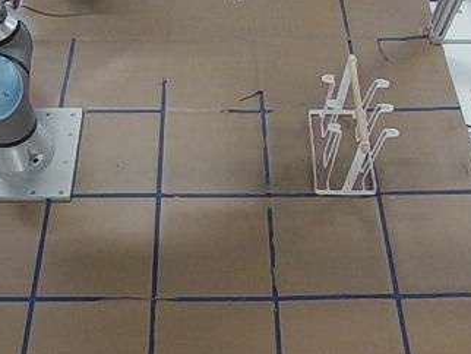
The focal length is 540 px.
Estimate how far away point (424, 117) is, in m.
1.27
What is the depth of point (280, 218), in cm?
114.6
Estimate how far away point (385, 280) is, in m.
1.08
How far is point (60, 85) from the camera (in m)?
1.34
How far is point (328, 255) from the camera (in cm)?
110.6
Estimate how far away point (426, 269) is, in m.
1.09
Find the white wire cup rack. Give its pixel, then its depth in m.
(344, 149), 1.225 m
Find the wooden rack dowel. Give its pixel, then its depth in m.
(362, 132), 1.041 m
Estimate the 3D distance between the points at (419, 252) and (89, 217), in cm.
69.1
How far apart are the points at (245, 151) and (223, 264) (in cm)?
28.7
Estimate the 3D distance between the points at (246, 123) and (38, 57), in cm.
57.1
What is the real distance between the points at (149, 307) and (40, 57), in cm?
75.0
